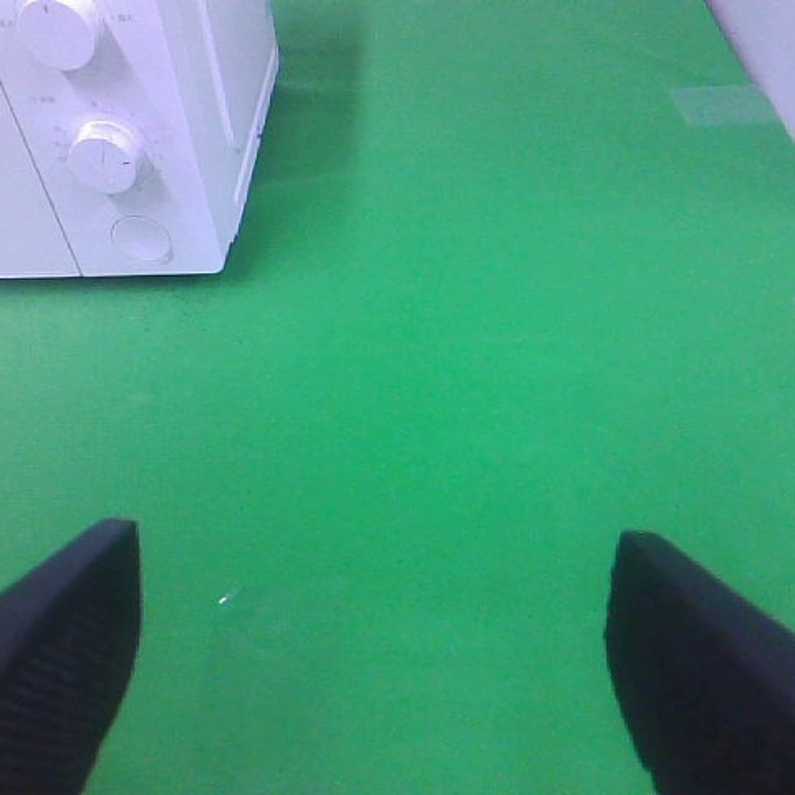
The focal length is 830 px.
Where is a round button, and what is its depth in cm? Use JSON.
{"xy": [141, 239], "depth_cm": 50.6}
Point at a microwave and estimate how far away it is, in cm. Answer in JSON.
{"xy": [38, 136], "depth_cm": 45.0}
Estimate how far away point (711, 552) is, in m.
0.384
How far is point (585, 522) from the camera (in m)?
0.398
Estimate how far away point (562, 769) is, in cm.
32.4
